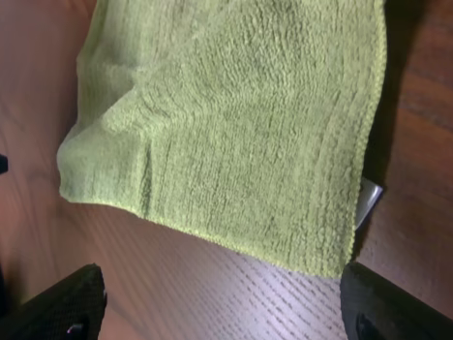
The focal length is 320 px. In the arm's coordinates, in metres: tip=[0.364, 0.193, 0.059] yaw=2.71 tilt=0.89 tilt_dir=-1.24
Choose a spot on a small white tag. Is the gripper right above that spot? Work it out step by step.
Small white tag: at (370, 193)
Going straight down, the gripper lands at: (309, 267)
Error right in the image ≈ 0.027 m
Error up in the image ≈ 0.033 m
Image right, in the arm's axes = (cos(yaw), sin(yaw)) = (cos(2.71), sin(2.71)) = (-0.908, 0.418)
Image up, in the arm's axes = (-sin(yaw), cos(yaw)) = (-0.418, -0.908)
Move = error right * image right + error up * image up = 0.027 * (-0.908, 0.418) + 0.033 * (-0.418, -0.908) = (-0.038, -0.019) m
Goal = tip + move = (0.364, 0.193) + (-0.038, -0.019) = (0.326, 0.174) m
Distance to move = sqrt((-0.038)^2 + (-0.019)^2) = 0.042 m
Lined up (within 0.02 m)? 0.042 >= 0.02, so no
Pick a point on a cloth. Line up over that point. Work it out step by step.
Cloth: at (230, 85)
Going straight down, the gripper lands at: (309, 267)
Error right in the image ≈ -0.041 m
Error up in the image ≈ 0.098 m
Image right, in the arm's axes = (cos(yaw), sin(yaw)) = (cos(2.71), sin(2.71)) = (-0.908, 0.418)
Image up, in the arm's axes = (-sin(yaw), cos(yaw)) = (-0.418, -0.908)
Move = error right * image right + error up * image up = -0.041 * (-0.908, 0.418) + 0.098 * (-0.418, -0.908) = (-0.004, -0.106) m
Goal = tip + move = (0.364, 0.193) + (-0.004, -0.106) = (0.360, 0.087) m
Distance to move = sqrt((-0.004)^2 + (-0.106)^2) = 0.106 m
Lined up already (within 0.02 m)? 0.106 >= 0.02, so no
